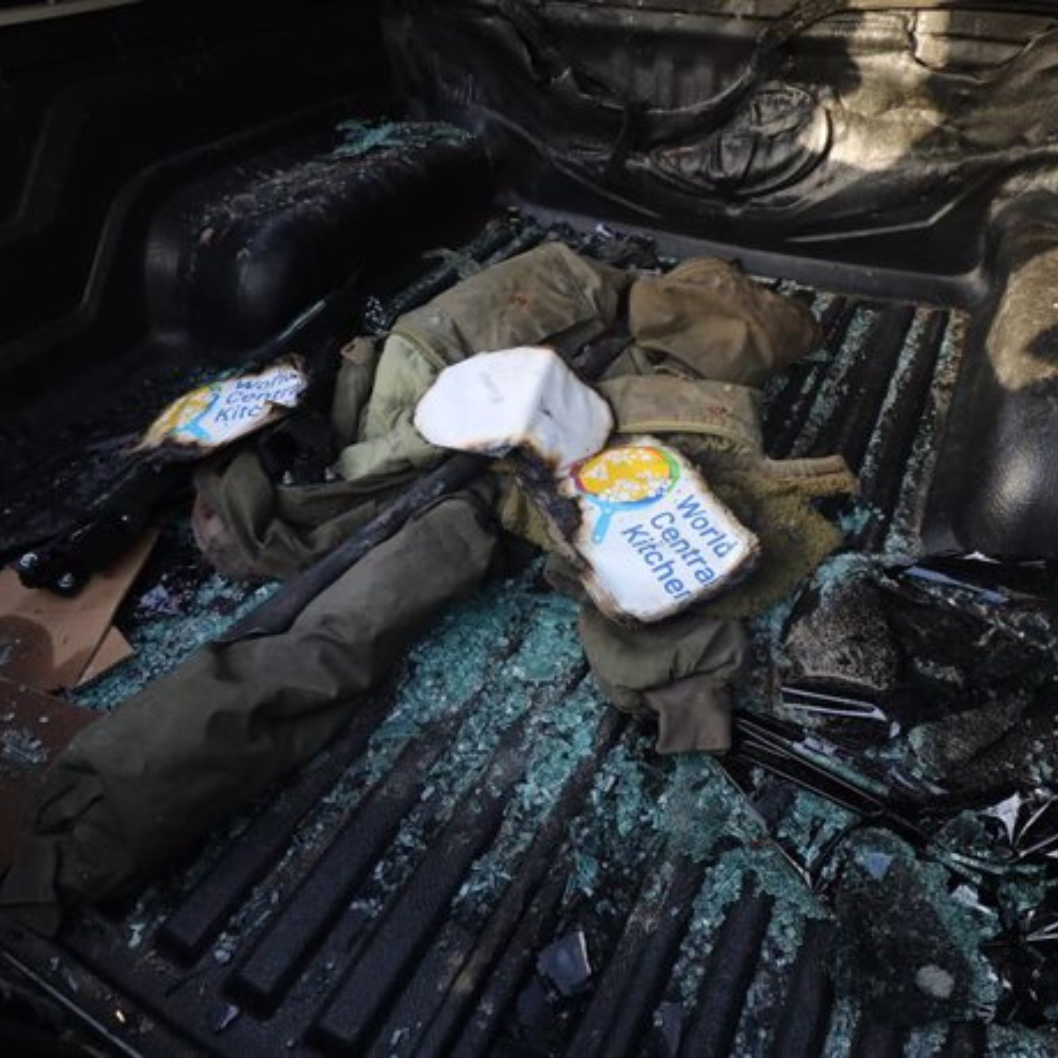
Prompt: Order the white cloth item at [516, 408] and the point at [100, 210] by distance to the camera: which is closest?
Response: the white cloth item at [516, 408]

Prompt: Please report the distance between the lens and the green fabric garment at [433, 562]. Give it in cm.
Response: about 88.8 cm

Prompt: How distant is the brown cardboard piece at [42, 624] from the white cloth item at [516, 408]? Give it in cm.
Response: about 48.8 cm

Prompt: I want the one farther from the camera, the point at [918, 472] or the point at [967, 573].
Response: the point at [918, 472]

Prompt: Depth estimate for the brown cardboard piece at [42, 624], please. Give it in cm.
Response: about 89.8 cm

Prompt: Give me the range from the camera to the point at [953, 617]. Give it in cm.
Response: about 90.7 cm

Prompt: Between the point at [967, 573] and the green fabric garment at [433, 562], what's the distance? Give it in cm.
Response: about 51.2 cm

Prompt: How far apart are the point at [953, 617] and the point at [100, 210] in real space, point to point? Give it in cm.
Response: about 108.6 cm

